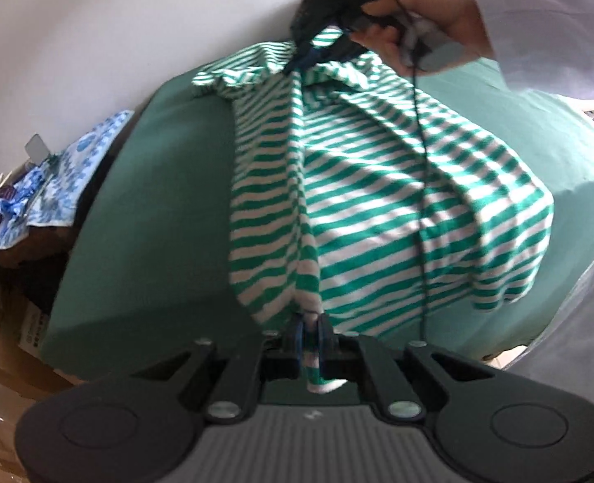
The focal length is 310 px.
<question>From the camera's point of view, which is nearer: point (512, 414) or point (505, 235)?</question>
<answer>Point (512, 414).</answer>
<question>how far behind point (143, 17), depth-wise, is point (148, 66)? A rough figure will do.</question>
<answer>0.12 m.</answer>
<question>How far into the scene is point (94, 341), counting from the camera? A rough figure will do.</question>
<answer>0.27 m.</answer>
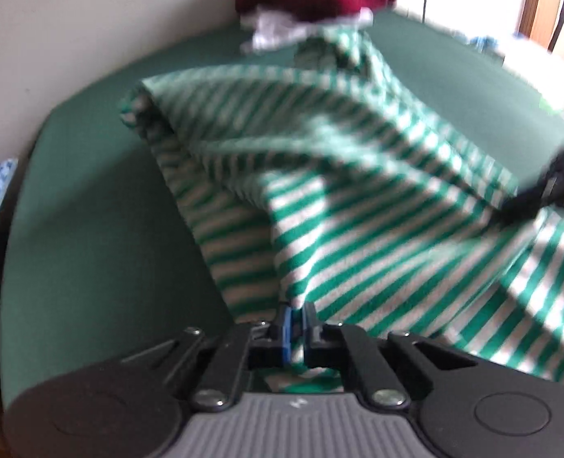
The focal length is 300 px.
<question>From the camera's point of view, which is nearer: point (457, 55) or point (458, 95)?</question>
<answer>Point (458, 95).</answer>
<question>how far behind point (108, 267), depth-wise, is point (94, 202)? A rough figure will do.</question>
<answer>0.07 m.</answer>
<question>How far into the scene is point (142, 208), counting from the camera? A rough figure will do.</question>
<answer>0.31 m.</answer>
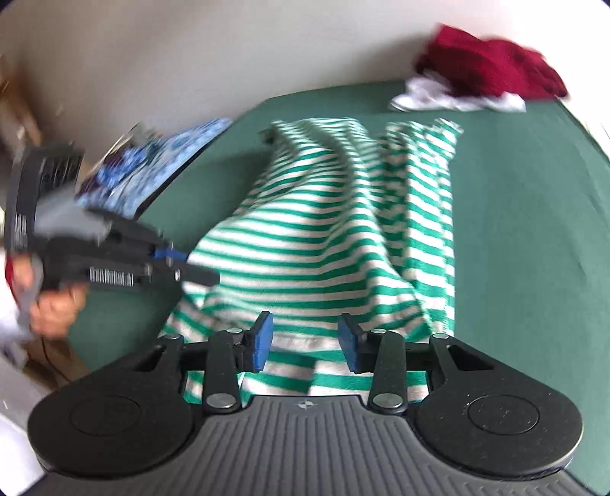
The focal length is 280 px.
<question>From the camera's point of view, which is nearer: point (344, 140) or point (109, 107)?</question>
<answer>Point (344, 140).</answer>
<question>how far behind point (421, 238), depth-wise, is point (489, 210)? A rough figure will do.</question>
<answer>0.03 m.</answer>
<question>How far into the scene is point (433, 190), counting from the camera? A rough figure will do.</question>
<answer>0.23 m.</answer>
